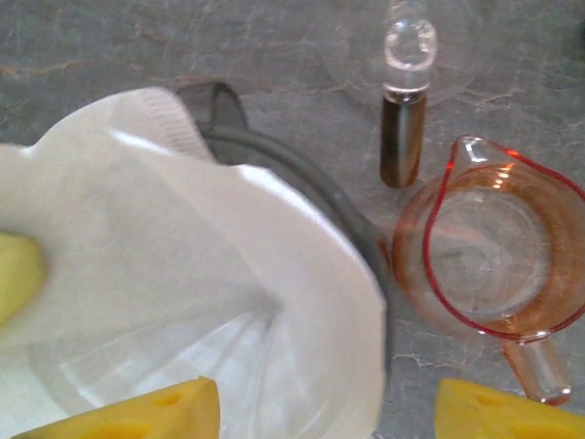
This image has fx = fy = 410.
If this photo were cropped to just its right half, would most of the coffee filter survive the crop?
no
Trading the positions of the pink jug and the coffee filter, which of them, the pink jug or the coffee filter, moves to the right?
the coffee filter
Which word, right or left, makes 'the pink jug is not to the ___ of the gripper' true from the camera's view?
left
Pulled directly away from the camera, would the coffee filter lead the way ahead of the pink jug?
no
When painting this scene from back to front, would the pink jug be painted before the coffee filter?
yes
